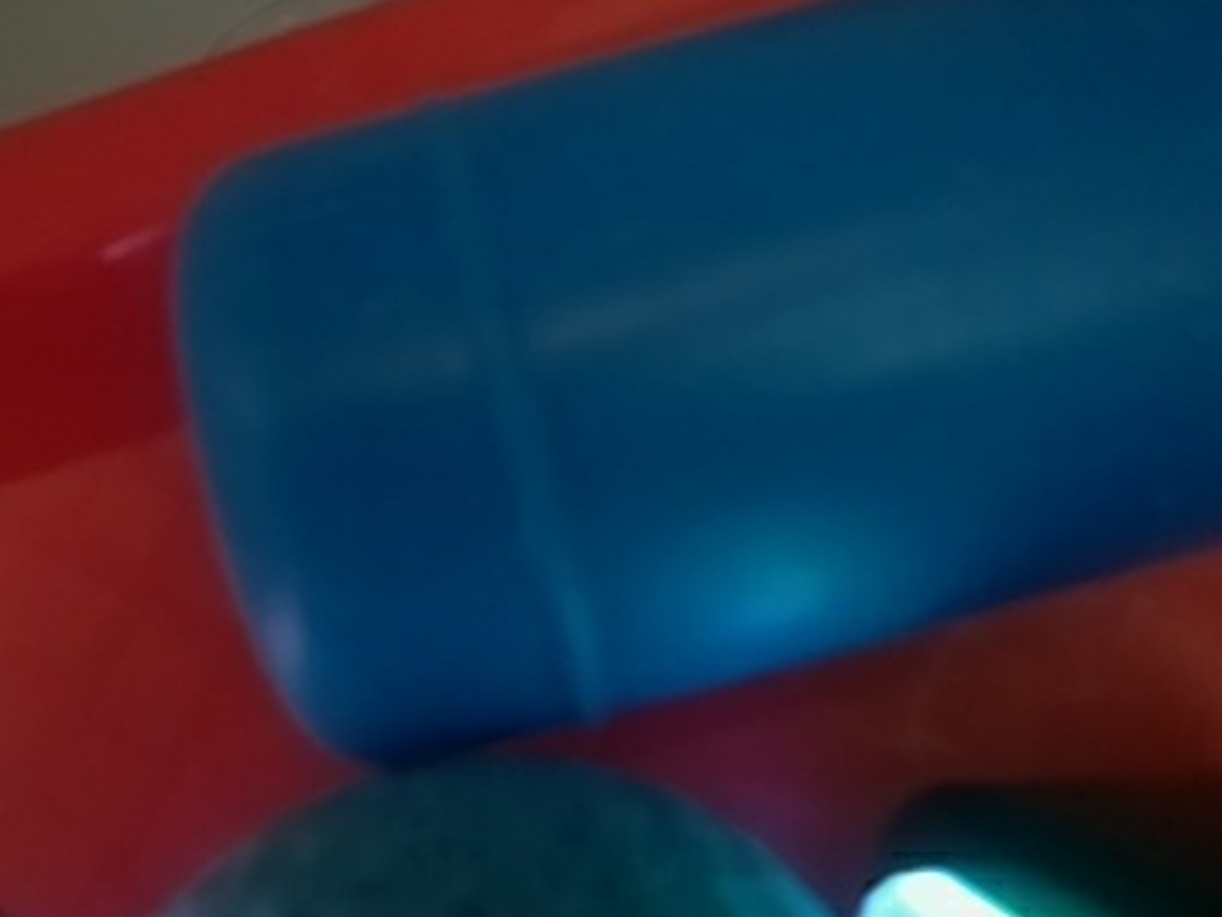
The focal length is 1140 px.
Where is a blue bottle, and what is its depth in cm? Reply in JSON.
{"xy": [801, 338], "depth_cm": 5.1}
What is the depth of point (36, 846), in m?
0.07
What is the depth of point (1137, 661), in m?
0.07
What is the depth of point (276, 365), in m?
0.05
